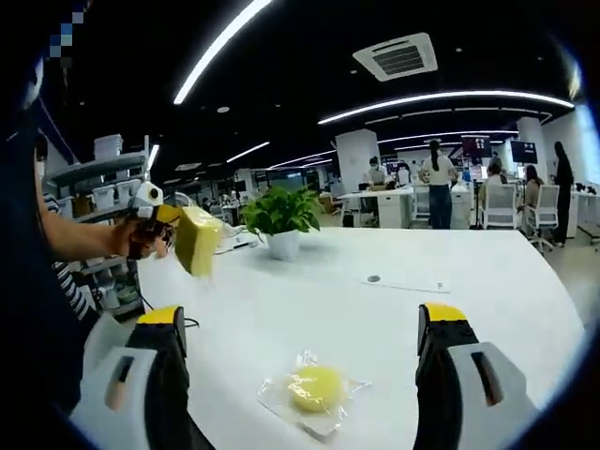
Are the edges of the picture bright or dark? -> Dark, with heavy vignetting in the corners.
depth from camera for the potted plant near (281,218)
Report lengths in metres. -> 0.83 m
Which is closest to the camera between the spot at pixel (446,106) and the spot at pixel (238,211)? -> The spot at pixel (446,106)
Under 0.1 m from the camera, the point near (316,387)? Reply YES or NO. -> NO
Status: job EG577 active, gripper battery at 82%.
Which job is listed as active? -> The active job is EG577.
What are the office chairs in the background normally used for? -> They are normally used for sitting on while working at a desk.
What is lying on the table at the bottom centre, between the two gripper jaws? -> It is a round, yellow item in clear, crinkly plastic wrapping.
